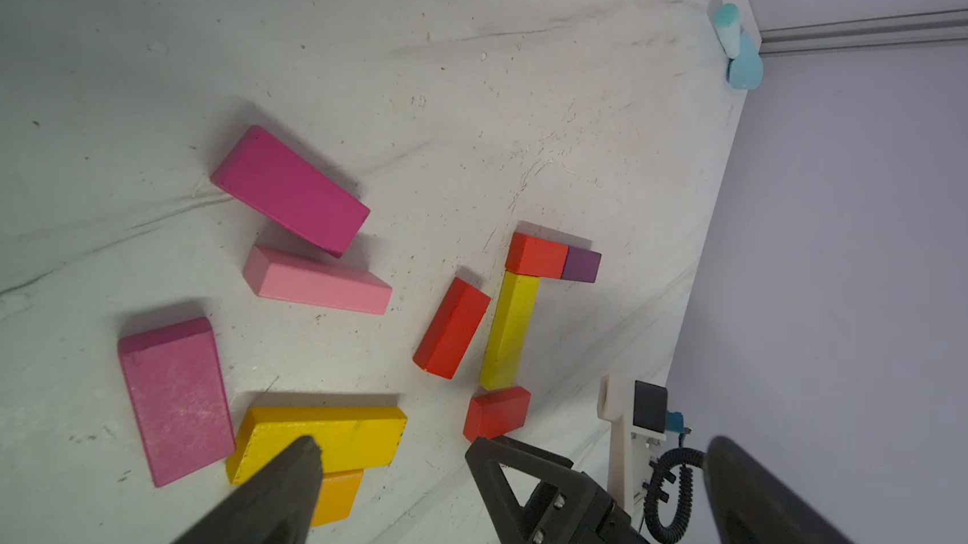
Q1. From this photo, how wide is the red block at pixel (463,308)? Answer in cm. Just the number.
A1. 3.0

Q2. The magenta block at pixel (169,357) — how long is it? Answer in cm. Just the number.
A2. 6.2

Q3. Next: the red block at pixel (463,308) or the yellow block at pixel (520,286), which is closer to the camera?
A3. red block

